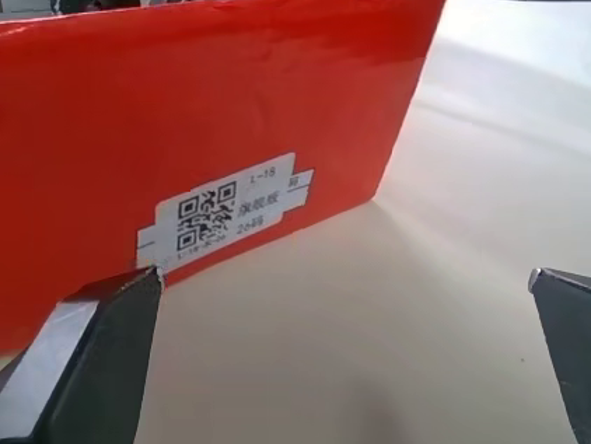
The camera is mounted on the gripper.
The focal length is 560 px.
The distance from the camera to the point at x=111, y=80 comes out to 3.7 inches.
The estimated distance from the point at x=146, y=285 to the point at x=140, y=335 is 0.5 inches.
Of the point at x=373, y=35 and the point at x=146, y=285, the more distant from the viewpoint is the point at x=373, y=35.
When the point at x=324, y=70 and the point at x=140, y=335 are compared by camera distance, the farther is the point at x=324, y=70.
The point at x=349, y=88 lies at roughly 5.3 inches from the camera.
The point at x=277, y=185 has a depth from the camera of 5.5 inches.
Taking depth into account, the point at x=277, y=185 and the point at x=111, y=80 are 2.2 inches apart.
